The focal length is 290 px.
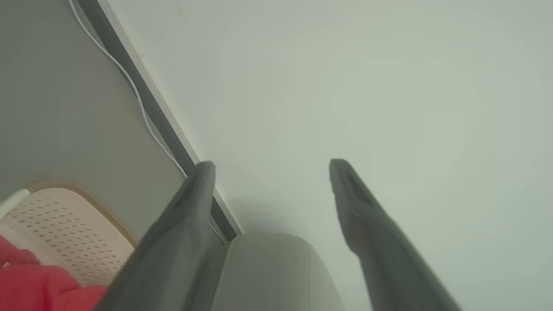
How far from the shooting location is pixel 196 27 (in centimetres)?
61.4

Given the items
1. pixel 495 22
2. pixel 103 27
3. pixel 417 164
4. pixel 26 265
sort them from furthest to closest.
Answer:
1. pixel 417 164
2. pixel 103 27
3. pixel 495 22
4. pixel 26 265

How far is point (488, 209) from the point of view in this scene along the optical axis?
0.78 m

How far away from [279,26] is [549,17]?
522mm

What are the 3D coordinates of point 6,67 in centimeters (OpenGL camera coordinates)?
(-44.5, 14.5, -44.8)

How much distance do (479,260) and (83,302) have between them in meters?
1.04

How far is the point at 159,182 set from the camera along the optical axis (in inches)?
29.52

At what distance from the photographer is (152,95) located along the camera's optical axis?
0.71 m

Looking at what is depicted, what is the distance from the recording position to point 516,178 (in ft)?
2.37

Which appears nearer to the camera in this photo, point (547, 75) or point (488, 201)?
point (547, 75)

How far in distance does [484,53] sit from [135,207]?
2.710ft

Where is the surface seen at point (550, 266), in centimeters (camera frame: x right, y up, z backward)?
(84.5, -34.2, -84.5)

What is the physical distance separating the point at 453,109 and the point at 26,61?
0.86 meters

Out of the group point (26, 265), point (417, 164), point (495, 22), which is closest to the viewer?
point (26, 265)

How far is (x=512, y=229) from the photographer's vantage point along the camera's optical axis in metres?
0.80

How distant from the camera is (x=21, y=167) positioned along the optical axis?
1.467 feet

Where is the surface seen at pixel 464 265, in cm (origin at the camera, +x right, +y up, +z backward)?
(60.6, -35.3, -91.0)

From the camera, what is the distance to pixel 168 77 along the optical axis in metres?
0.69

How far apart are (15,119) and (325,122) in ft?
1.98

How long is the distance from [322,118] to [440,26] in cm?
30.7

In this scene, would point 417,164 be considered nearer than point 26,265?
No

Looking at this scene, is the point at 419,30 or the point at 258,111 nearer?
the point at 419,30

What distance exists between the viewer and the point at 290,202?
882mm
